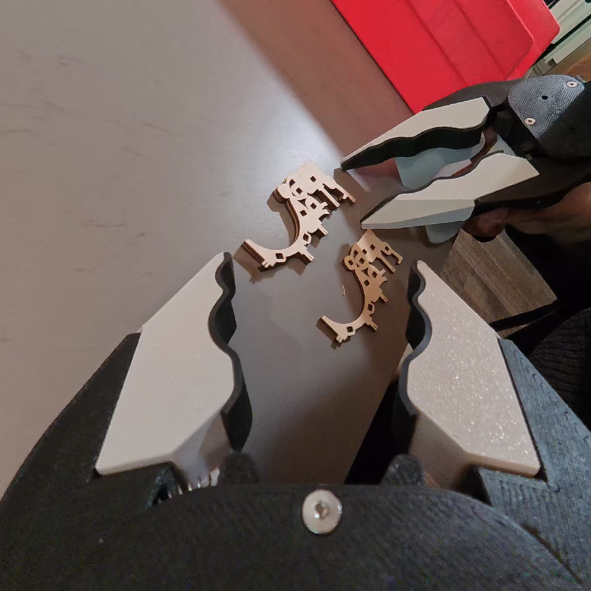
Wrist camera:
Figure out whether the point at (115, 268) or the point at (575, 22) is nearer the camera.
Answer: the point at (115, 268)
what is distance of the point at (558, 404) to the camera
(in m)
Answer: 0.067 m
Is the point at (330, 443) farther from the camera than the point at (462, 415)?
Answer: yes
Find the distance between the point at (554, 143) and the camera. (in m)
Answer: 0.171 m
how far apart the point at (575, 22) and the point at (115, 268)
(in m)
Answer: 5.452 m
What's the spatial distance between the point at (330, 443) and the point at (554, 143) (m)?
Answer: 0.205 m
